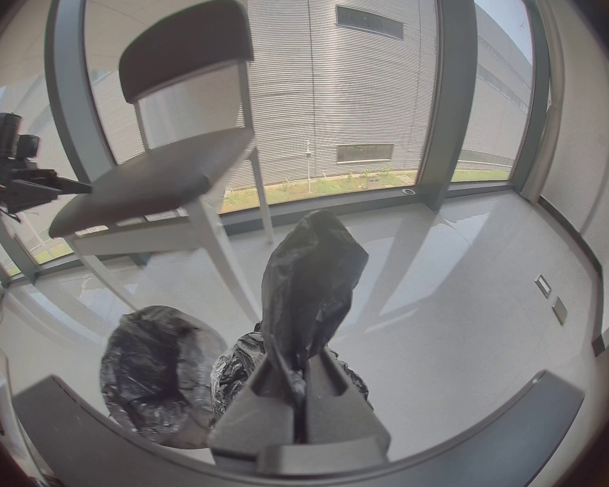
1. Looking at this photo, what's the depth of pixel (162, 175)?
Around 139 millimeters
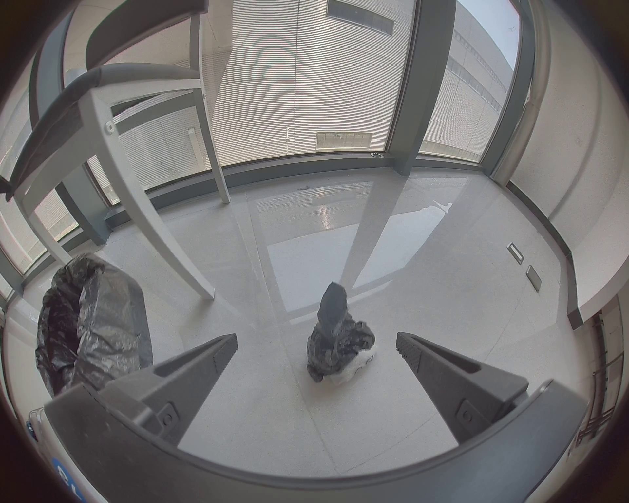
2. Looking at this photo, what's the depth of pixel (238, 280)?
Around 396 millimeters
